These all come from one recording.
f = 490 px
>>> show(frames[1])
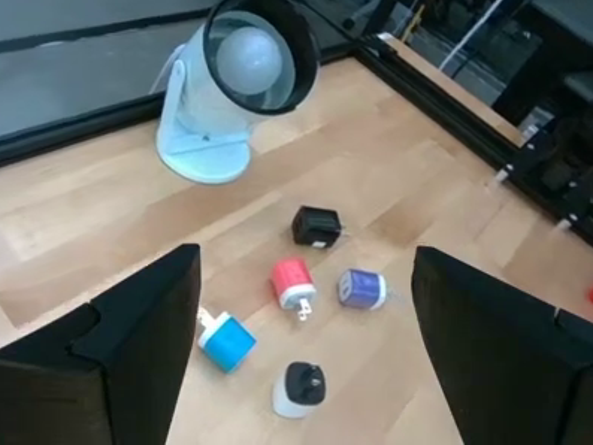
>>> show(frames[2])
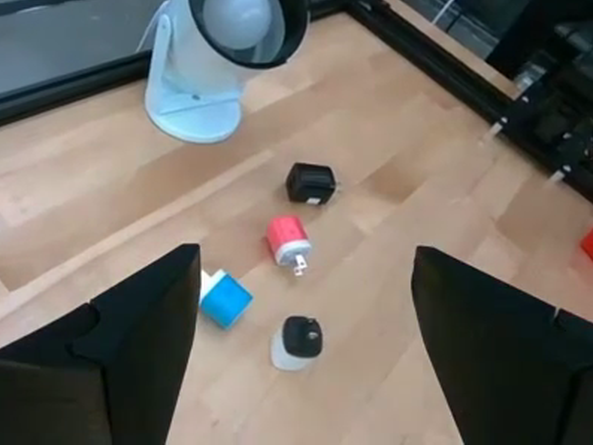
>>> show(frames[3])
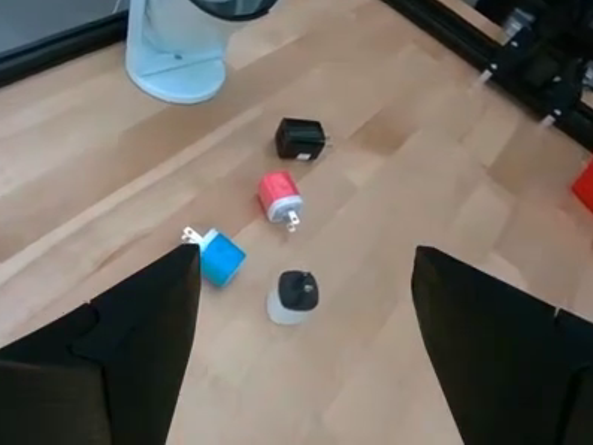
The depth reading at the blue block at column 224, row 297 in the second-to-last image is 362 mm.
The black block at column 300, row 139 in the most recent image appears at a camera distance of 470 mm.
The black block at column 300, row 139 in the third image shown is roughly 50 mm across.
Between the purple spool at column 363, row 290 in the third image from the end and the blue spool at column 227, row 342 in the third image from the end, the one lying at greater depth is the purple spool.
